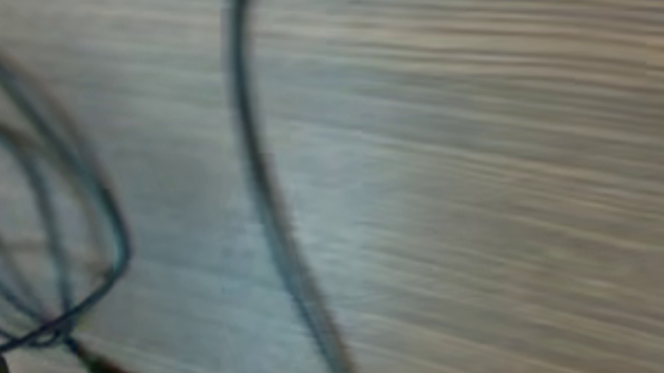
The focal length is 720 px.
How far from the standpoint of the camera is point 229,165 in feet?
0.72

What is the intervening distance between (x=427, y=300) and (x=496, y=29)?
86 mm

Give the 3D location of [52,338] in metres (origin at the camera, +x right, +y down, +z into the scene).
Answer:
(-0.116, 0.063, 0.309)

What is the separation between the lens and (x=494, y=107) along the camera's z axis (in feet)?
0.57

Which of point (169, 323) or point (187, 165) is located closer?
point (187, 165)

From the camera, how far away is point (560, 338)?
20.2cm

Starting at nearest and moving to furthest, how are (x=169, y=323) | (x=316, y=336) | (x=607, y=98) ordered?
(x=607, y=98) < (x=316, y=336) < (x=169, y=323)

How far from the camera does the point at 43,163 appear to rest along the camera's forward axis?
255 mm

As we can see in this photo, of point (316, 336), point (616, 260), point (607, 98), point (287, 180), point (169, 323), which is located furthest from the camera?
point (169, 323)

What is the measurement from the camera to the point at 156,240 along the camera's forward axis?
0.25 m

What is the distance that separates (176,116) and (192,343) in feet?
0.31

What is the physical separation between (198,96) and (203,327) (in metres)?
0.09

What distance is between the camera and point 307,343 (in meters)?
0.24

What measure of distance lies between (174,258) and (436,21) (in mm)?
131

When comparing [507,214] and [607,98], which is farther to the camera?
[507,214]

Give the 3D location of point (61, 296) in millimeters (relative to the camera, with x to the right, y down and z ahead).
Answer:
(-106, 43, 291)

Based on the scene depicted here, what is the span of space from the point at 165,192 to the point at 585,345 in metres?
0.14

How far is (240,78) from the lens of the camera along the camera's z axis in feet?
0.66

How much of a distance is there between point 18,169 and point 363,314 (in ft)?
0.44

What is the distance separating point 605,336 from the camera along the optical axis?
0.640 ft

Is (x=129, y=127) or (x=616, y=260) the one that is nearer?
(x=616, y=260)

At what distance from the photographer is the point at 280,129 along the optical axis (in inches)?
8.06

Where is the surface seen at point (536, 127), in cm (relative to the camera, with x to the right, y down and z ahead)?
(5.0, -1.4, 17.3)
